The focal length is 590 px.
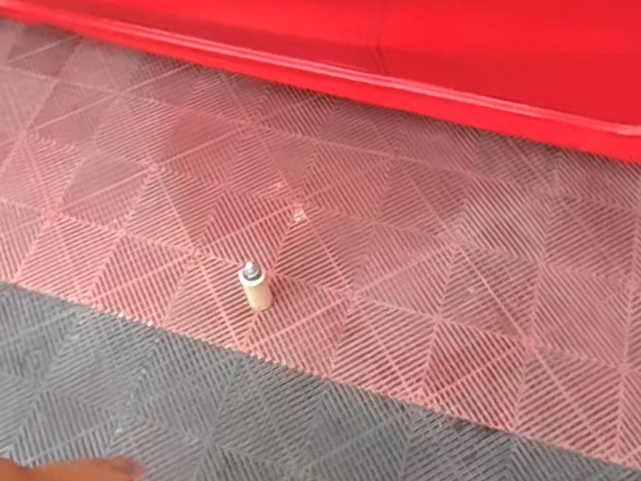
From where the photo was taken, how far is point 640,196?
1469 mm

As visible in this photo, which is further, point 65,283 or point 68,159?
point 68,159

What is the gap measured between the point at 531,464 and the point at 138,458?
2.641ft

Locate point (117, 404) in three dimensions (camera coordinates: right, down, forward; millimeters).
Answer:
(-445, 360, 1292)

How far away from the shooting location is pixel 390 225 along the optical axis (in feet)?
4.776

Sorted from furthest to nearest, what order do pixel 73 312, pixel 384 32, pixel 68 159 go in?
pixel 68 159 → pixel 73 312 → pixel 384 32

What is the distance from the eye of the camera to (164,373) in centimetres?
131.1

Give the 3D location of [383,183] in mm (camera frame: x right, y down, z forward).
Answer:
(162, -146, 1518)

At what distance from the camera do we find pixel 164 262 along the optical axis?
143.6 cm

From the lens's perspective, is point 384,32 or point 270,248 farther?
point 270,248

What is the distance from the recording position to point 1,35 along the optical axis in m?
1.789

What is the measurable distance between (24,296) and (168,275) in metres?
0.353

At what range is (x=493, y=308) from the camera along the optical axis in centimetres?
133.9

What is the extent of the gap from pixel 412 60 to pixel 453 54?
86mm

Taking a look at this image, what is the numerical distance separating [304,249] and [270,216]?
0.130m

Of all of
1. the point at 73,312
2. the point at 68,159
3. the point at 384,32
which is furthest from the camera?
the point at 68,159

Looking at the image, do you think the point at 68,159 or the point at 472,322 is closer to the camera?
the point at 472,322

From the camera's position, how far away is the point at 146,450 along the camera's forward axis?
1239 millimetres

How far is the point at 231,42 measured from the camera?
1415 millimetres

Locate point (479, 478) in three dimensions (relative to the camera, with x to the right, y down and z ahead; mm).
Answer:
(316, 473, 1173)

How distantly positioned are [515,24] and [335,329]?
741 millimetres

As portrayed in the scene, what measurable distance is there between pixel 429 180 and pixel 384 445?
2.187 ft

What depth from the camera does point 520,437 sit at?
120.5 cm
